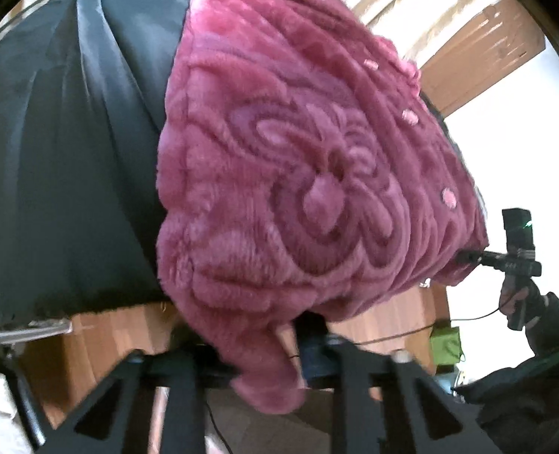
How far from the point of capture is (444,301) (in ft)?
4.33

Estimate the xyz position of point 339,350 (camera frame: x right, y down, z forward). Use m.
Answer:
(0.021, 0.042, 0.069)

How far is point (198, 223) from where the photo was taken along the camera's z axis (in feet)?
0.20

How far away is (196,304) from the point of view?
62mm

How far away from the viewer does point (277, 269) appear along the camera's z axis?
63 mm

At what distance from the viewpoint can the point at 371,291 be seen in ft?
0.27

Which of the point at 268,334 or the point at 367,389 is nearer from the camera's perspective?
the point at 367,389

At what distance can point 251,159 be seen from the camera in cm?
6.8

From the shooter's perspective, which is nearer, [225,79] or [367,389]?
[367,389]

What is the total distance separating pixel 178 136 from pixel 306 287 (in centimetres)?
6.4

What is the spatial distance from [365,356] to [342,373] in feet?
0.04

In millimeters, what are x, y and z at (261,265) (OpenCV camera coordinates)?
(-5, 10, 62)

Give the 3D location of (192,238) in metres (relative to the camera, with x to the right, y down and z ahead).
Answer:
(-0.025, 0.003, 0.062)

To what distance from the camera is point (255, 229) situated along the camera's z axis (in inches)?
2.48

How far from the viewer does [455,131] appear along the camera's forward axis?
112.8cm

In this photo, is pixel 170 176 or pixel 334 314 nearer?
pixel 170 176

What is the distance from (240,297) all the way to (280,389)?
4.2 centimetres

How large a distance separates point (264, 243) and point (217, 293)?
0.77 inches

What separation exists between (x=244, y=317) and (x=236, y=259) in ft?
0.06

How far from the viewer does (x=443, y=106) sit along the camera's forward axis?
1081 millimetres

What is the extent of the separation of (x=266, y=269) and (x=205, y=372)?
0.138 ft
